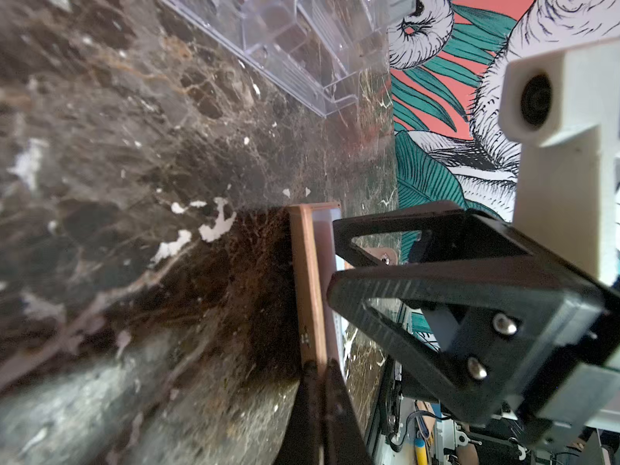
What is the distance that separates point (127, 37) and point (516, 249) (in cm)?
16.0

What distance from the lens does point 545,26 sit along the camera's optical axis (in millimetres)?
495

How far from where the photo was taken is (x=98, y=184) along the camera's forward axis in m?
0.073

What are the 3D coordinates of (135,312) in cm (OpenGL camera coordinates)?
(-5.2, -2.2, -8.1)

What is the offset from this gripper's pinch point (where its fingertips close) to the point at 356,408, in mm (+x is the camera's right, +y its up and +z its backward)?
(44, -118, -171)

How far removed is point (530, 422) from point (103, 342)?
15.0 cm

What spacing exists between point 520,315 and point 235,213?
0.115m

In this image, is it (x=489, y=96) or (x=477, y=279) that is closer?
(x=477, y=279)

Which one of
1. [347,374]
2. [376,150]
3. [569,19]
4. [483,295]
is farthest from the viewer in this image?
[569,19]

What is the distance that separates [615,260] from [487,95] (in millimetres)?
617

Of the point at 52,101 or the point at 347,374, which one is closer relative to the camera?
the point at 52,101

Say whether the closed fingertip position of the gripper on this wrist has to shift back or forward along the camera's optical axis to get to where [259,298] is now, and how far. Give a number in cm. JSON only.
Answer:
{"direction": "forward", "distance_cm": 3.5}

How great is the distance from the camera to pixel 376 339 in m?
0.109

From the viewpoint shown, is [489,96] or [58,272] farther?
[489,96]

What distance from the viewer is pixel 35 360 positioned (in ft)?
0.204

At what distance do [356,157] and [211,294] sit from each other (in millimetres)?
239

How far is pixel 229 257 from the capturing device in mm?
114

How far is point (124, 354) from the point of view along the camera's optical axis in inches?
3.08

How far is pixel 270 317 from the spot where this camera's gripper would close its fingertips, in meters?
0.049

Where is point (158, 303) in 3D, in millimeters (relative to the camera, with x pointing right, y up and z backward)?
(-49, -21, -87)

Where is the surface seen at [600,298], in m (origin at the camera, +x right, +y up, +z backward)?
(0.102, -0.022, -0.088)

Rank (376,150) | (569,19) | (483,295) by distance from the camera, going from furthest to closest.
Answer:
1. (569,19)
2. (376,150)
3. (483,295)

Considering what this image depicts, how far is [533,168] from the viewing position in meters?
0.118

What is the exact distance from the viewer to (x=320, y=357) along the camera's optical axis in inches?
3.47

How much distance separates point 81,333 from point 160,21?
94mm

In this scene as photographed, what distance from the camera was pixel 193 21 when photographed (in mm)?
101

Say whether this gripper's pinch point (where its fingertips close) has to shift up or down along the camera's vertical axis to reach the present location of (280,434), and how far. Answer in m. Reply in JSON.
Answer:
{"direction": "down", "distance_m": 0.054}
